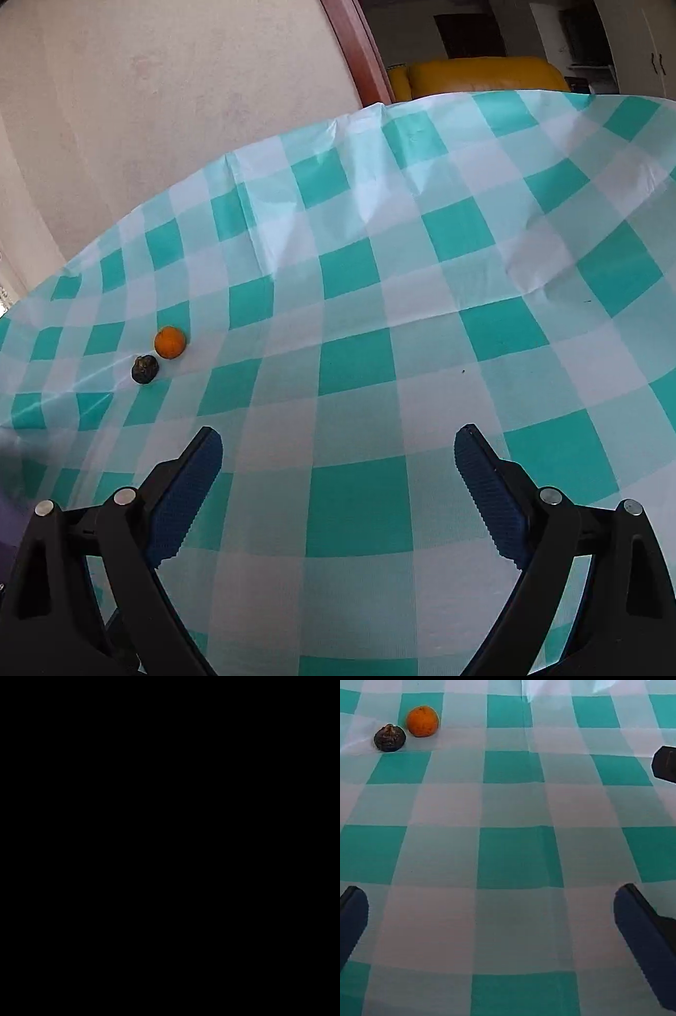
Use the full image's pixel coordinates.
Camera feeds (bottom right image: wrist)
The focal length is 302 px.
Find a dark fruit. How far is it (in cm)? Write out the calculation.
Location: (390, 738)
Opposite edges: (379, 749), (401, 727)
Apparent size = sqrt((401 - 379)^2 + (749 - 727)^2) = 31 px
True size: about 3.5 cm
Depth = focal length * true size / apparent size = 302 * 3.5 / 31 = 34.1 cm
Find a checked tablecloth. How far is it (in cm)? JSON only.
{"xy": [518, 855], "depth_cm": 21.1}
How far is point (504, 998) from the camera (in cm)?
13.4
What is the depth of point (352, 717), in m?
0.33
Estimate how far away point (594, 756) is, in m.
0.32
